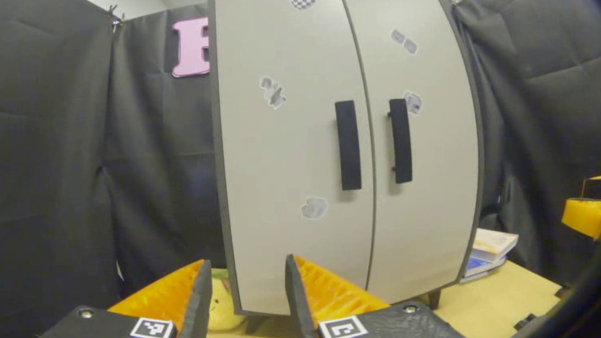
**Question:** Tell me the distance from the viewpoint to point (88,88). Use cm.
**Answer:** I'd estimate 79.7 cm.

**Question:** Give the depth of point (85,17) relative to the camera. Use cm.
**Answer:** Roughly 66.4 cm.

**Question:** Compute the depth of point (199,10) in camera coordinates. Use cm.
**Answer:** It's roughly 99.4 cm from the lens.

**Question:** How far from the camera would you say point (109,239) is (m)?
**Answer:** About 0.942 m.

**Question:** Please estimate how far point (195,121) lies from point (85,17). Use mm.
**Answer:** Estimated: 836 mm.

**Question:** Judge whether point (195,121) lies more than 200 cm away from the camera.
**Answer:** No

